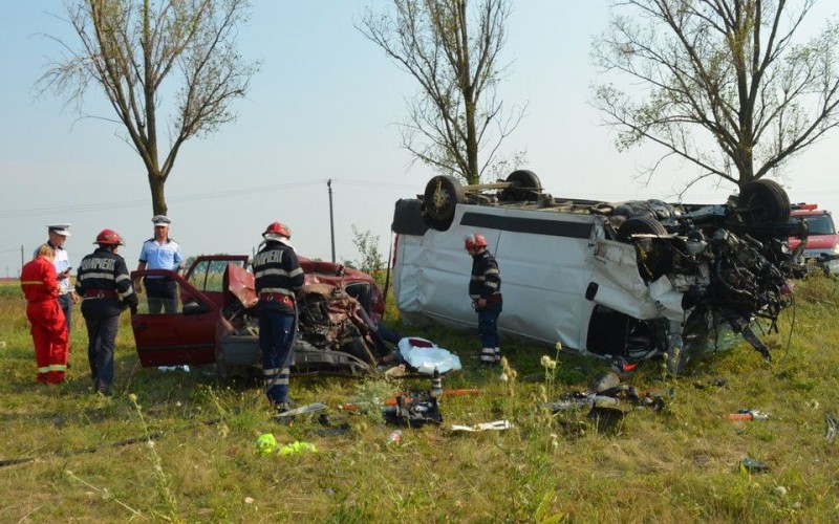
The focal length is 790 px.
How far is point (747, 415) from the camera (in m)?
6.79
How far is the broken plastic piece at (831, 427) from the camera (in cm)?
618.4
